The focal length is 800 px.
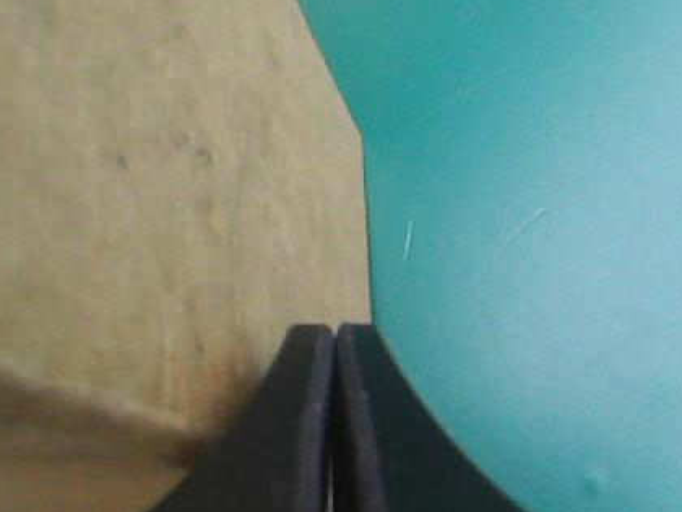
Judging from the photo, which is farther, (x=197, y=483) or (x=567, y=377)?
(x=567, y=377)

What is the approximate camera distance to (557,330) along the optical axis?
0.21 meters

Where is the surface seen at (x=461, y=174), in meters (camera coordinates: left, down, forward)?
(-0.034, -0.023, 0.224)

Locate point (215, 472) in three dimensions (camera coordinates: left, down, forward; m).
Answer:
(0.012, 0.021, 0.082)

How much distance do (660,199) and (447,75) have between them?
0.07m

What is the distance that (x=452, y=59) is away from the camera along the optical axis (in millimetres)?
233

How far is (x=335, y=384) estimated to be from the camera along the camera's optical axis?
103mm

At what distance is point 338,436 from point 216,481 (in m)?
0.03

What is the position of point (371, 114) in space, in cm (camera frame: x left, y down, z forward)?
(-0.9, -4.2, 23.5)

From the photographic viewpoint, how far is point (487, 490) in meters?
0.08

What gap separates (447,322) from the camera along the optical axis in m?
0.22

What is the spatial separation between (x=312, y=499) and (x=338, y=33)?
0.623 feet

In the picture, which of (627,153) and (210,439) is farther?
(627,153)

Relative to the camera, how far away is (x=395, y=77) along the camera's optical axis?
0.24 meters

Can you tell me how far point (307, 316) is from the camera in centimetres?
14.9

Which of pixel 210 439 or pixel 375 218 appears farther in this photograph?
pixel 375 218

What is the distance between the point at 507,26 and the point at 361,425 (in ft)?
0.56

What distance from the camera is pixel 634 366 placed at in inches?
7.93

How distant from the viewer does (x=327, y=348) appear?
111mm

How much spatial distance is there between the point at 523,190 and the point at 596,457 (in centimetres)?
6.9

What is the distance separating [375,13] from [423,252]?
78 millimetres
